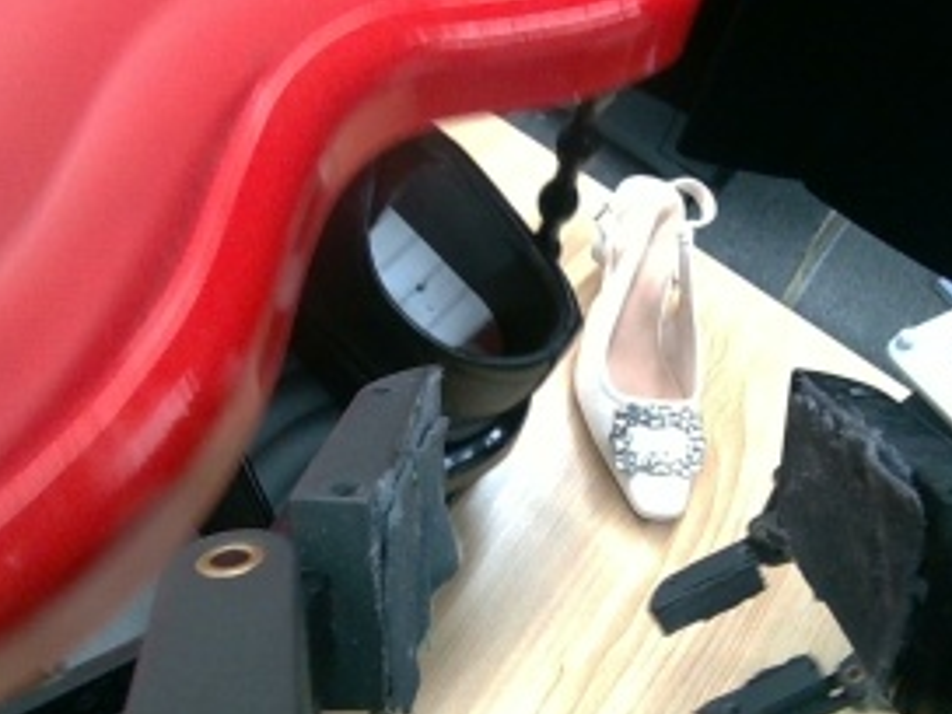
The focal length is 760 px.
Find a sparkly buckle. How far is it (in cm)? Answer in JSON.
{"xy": [656, 428], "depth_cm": 44.9}
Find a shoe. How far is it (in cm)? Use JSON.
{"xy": [638, 383], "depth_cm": 48.4}
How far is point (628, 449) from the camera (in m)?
0.44
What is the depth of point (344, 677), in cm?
8.3
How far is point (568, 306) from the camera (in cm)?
29.0
